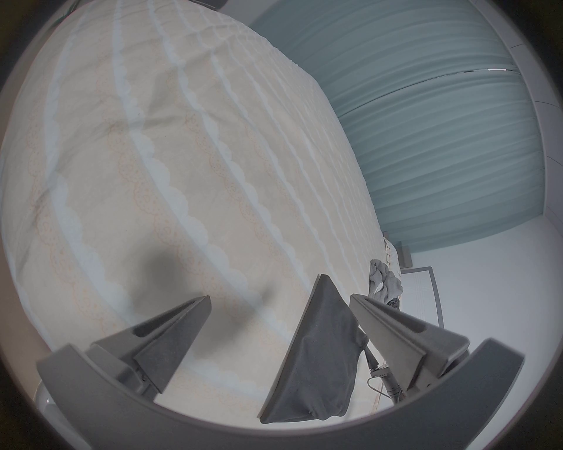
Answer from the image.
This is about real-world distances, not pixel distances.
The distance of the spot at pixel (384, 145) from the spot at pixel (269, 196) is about 149 cm.
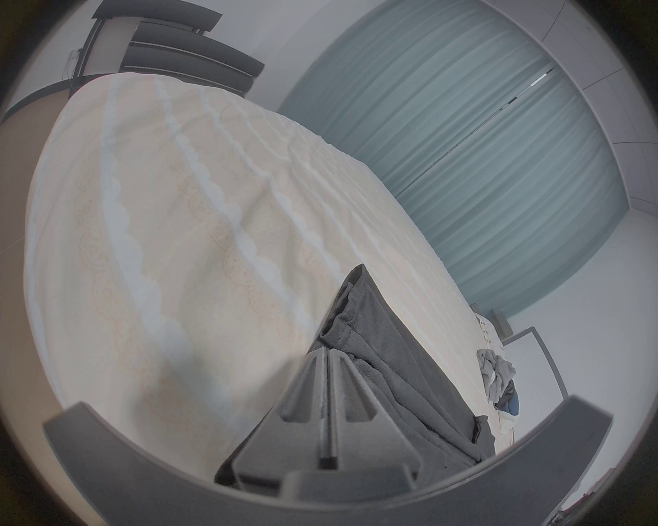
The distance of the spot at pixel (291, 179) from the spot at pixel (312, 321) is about 19 cm.
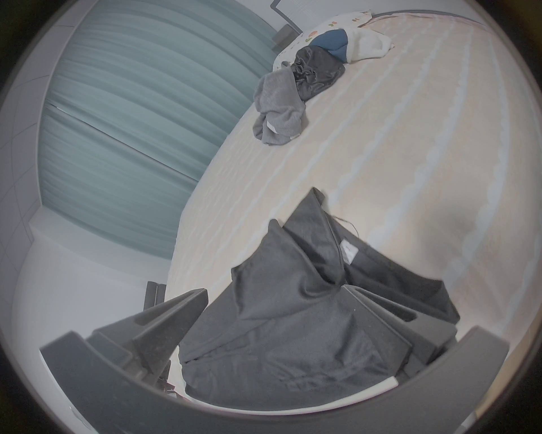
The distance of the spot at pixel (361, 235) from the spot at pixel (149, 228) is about 236 cm.
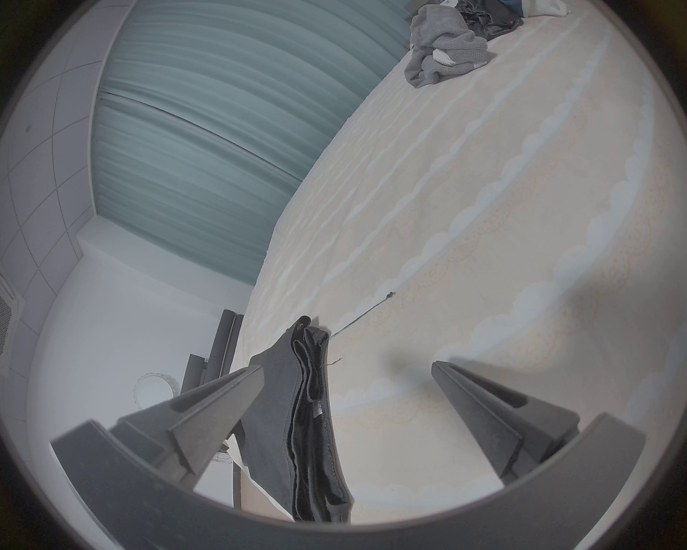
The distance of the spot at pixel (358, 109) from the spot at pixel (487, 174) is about 106 cm.
